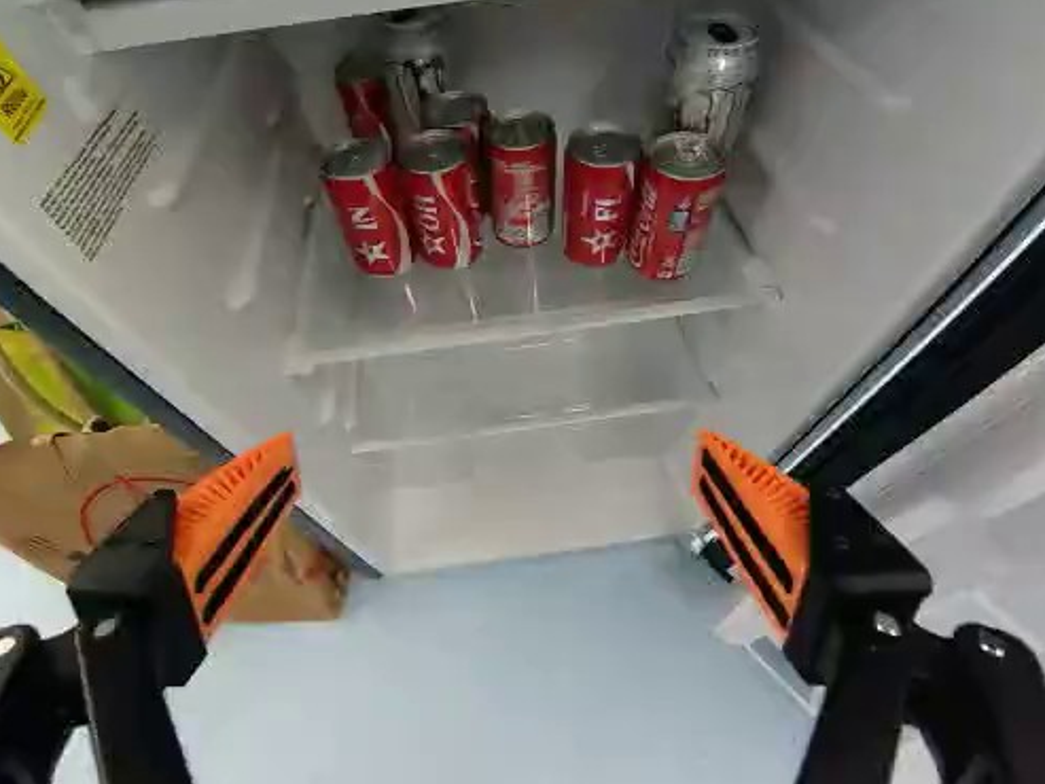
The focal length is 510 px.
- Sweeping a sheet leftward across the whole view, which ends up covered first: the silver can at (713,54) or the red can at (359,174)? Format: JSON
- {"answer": "the silver can"}
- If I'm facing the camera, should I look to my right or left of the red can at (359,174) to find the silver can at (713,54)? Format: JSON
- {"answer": "left"}
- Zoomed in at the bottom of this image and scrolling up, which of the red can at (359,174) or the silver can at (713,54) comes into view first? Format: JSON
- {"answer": "the red can"}
